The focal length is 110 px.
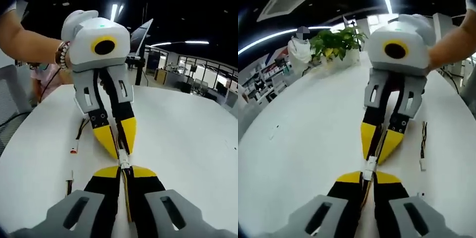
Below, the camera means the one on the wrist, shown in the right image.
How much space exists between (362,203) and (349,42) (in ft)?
2.386

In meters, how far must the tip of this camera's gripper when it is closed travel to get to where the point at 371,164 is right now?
0.010

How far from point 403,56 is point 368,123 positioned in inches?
3.72

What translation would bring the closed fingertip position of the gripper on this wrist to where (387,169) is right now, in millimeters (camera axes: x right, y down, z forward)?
(29, 16, 8)

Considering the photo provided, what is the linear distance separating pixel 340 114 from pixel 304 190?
0.188 m

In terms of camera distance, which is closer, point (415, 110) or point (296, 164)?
point (415, 110)

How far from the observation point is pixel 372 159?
131mm

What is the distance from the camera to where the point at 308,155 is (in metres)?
0.183

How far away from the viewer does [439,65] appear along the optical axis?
0.154m

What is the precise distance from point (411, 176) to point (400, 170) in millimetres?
18

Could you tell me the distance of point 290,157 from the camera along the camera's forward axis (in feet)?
0.616

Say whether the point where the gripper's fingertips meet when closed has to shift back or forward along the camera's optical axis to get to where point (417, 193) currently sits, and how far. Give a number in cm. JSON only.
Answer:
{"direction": "back", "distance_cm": 3.1}

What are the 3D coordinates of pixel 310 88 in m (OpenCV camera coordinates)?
(-0.250, -0.162, 0.506)

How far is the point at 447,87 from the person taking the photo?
24.4cm

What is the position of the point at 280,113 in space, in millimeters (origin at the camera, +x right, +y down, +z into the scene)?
(-358, -30, 394)

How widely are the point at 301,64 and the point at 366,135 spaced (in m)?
1.469

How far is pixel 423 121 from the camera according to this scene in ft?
0.574

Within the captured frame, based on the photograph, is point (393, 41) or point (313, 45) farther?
point (313, 45)

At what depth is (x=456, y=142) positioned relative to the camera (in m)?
0.116

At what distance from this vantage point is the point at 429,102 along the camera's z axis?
0.691ft

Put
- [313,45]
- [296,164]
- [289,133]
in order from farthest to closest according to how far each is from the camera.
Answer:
[313,45] > [289,133] > [296,164]

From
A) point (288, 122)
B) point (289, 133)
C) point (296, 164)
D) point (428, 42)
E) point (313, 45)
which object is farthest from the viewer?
point (313, 45)

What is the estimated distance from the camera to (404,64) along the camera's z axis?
0.101m

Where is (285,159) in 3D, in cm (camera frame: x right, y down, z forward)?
(-16.8, 9.0, 18.6)

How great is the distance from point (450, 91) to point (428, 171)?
0.281 m

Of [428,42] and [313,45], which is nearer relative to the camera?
[428,42]

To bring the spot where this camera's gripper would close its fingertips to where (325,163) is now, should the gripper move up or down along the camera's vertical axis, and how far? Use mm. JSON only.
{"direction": "down", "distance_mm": 19}
